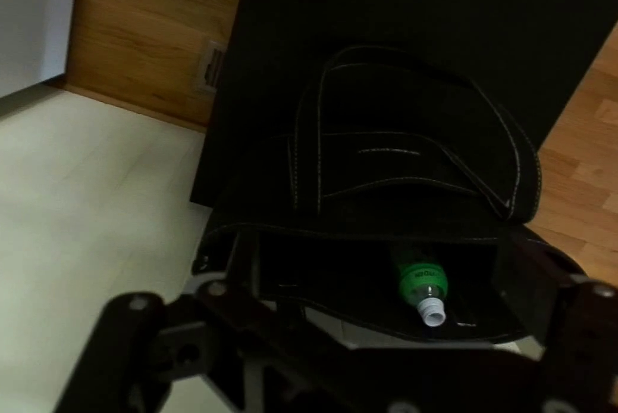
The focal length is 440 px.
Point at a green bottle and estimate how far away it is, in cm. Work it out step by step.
Position in the image: (424, 280)
Edges: (398, 289), (447, 279)
Apparent span = √((447 − 398)² + (289 − 279)²) = 50 px
True span ≈ 6.4 cm
Distance from the camera = focal length × true span / apparent span = 440 × 6.4 / 50 = 56.3 cm
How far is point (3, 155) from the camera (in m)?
0.799
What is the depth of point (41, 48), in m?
0.965
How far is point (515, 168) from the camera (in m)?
0.495
